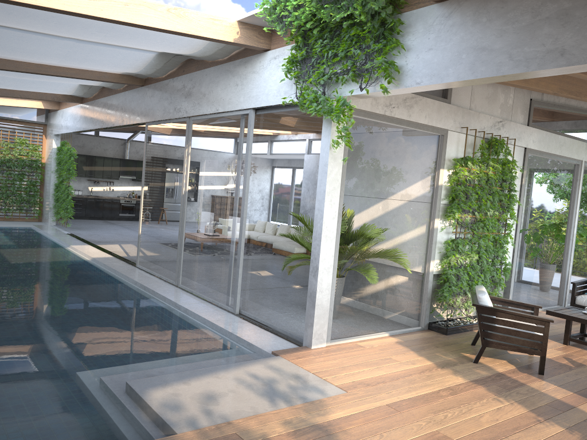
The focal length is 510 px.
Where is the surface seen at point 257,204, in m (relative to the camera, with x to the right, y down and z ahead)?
(-0.47, -0.20, 6.63)

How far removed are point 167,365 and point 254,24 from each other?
4043 mm

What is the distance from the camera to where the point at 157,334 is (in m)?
5.86

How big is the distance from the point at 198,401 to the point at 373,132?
3.48m

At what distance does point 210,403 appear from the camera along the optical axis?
156 inches

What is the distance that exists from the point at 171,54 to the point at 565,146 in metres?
6.66

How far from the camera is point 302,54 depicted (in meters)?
5.55

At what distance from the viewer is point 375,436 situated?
3648 millimetres

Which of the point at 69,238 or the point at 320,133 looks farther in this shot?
the point at 69,238

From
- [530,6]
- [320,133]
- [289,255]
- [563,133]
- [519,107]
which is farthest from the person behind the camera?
[563,133]

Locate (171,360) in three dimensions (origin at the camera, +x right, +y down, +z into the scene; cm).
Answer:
(-121, 140, 505)

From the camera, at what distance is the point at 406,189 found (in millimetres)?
6289

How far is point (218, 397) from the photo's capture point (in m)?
4.08

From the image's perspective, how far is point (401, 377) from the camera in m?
4.89

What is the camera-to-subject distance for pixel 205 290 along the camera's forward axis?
295 inches

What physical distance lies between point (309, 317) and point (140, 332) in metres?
1.98

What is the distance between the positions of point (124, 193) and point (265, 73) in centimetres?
1439

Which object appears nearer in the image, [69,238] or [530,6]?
[530,6]

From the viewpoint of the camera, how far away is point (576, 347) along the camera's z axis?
21.4 ft

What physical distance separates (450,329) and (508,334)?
1.24 m

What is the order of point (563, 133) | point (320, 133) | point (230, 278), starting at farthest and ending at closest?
point (563, 133), point (230, 278), point (320, 133)

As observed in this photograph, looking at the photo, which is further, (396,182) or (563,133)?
(563,133)

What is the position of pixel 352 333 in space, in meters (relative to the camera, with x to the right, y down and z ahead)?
(0.70, 1.33, 5.97)
